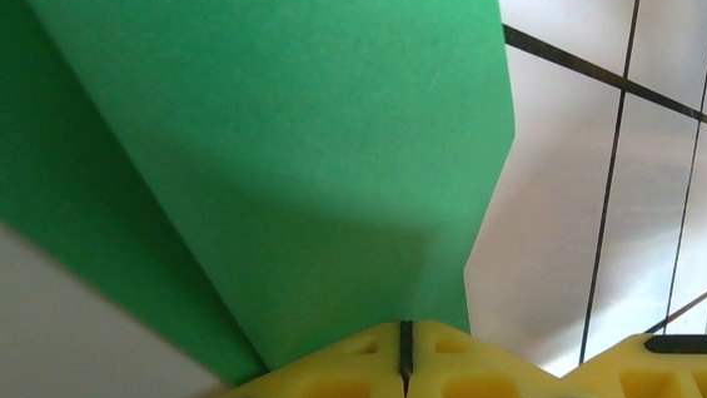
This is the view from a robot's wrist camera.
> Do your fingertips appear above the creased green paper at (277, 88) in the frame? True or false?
false
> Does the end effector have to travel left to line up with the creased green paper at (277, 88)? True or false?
true
